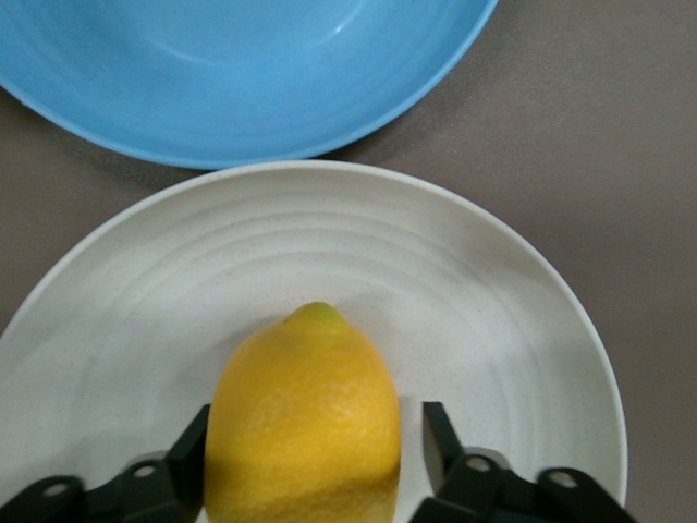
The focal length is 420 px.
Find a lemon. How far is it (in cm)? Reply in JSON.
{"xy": [305, 424], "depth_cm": 11.1}
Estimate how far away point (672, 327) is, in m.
0.176
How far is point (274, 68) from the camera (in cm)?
15.0
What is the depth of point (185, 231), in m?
0.136
